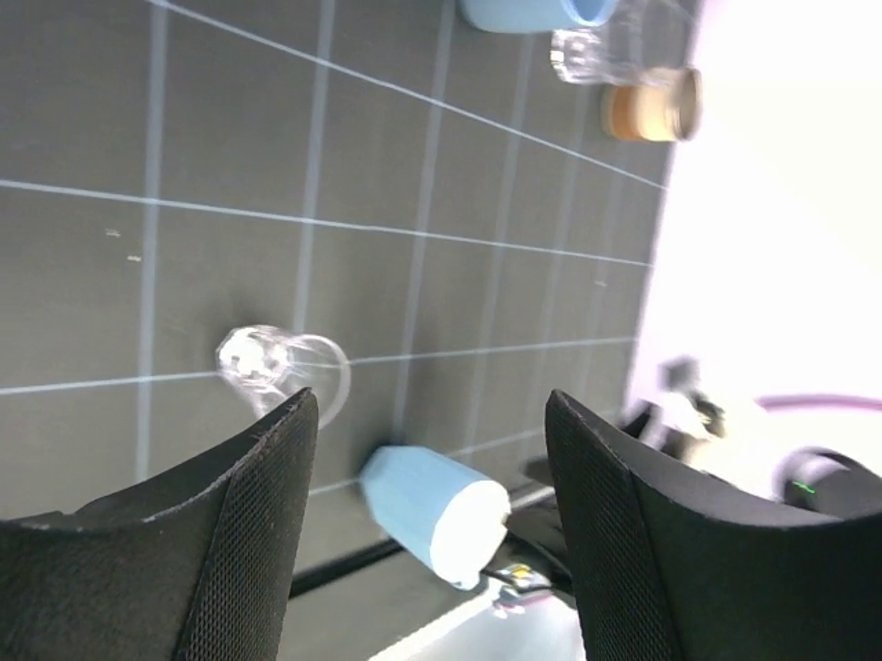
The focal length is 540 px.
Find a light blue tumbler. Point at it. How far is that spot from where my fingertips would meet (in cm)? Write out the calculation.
Where the fingertips would meet: at (430, 399), depth ≈ 14.9 cm
Light blue tumbler: at (436, 506), depth ≈ 39.8 cm
Ahead = object depth - fingertip depth = 39.8 - 14.9 = 24.9 cm
Right of the fingertips ≈ -0.1 cm
Down from the fingertips ≈ 10.9 cm
Total distance = √(ahead² + right² + down²) = √(24.9² + (-0.1)² + 10.9²) = 27.2 cm
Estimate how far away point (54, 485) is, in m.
0.31
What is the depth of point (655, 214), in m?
0.75
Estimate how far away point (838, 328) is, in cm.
67.3
